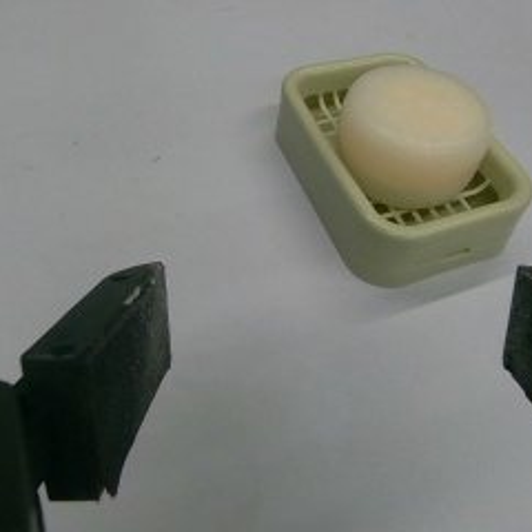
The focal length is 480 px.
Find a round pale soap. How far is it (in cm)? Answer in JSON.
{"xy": [413, 134], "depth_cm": 19.6}
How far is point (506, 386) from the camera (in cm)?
19.1
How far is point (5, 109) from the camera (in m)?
0.26
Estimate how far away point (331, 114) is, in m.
0.26
